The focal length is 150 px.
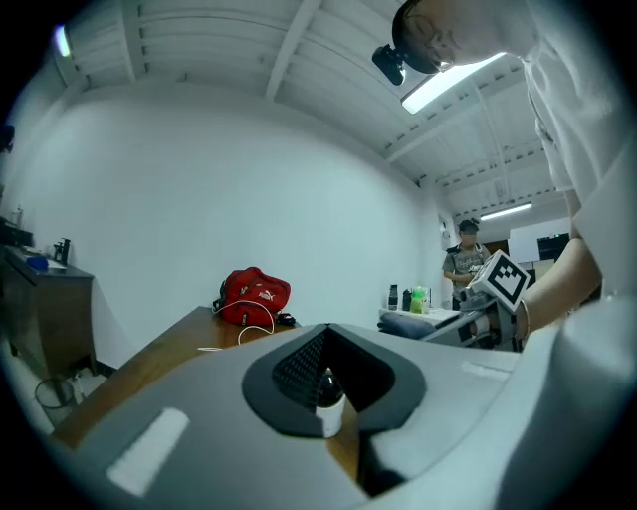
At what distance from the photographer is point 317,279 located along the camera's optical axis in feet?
3.782

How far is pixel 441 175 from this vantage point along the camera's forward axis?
7.215 ft

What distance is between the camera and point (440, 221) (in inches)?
82.84

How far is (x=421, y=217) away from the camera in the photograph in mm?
2160

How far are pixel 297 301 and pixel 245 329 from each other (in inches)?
19.61

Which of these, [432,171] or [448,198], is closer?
[432,171]

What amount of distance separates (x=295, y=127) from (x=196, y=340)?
180.4 centimetres

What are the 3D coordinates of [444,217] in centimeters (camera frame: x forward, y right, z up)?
(224.9, 222.3, 65.2)

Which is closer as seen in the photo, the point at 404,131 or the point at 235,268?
the point at 235,268

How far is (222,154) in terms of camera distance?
35.65 inches

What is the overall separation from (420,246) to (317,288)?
70.12 inches

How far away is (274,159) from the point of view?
1.102 metres

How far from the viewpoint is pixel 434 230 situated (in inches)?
80.64

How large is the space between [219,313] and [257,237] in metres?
0.533

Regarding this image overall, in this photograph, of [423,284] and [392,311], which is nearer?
[392,311]

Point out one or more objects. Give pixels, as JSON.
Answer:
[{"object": "person", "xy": [463, 264]}]

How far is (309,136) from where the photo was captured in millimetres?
1311

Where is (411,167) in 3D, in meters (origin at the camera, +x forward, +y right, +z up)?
(2.200, 1.574, 1.504)
